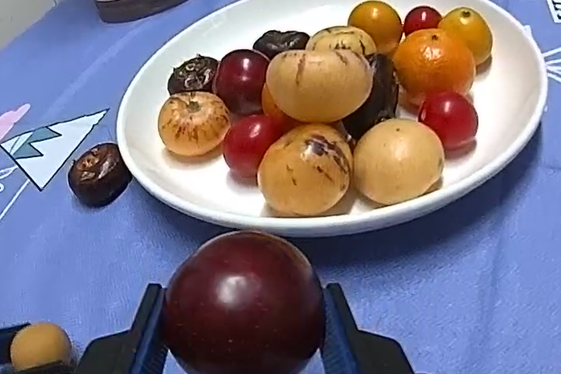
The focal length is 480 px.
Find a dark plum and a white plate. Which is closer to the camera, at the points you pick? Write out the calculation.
Dark plum: at (242, 311), depth ≈ 10.1 cm
White plate: at (520, 127), depth ≈ 19.7 cm
Compare the depths: 10.1 < 19.7
Closer to the camera: dark plum
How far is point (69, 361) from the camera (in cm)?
19.1
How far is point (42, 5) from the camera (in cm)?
147.4
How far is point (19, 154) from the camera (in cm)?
36.8
